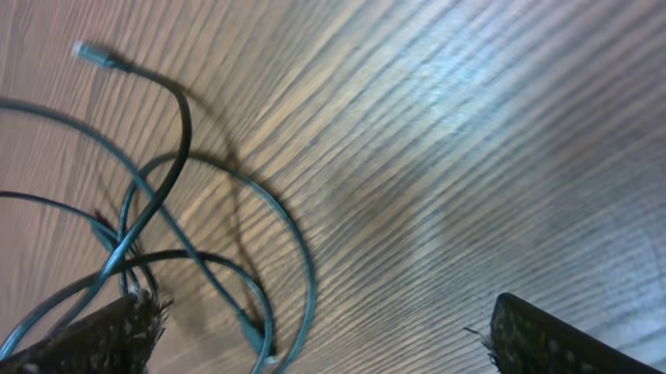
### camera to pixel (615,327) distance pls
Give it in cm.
Roughly 12.7cm

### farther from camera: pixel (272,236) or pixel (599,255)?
Pixel (272,236)

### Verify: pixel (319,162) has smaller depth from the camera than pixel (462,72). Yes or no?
No

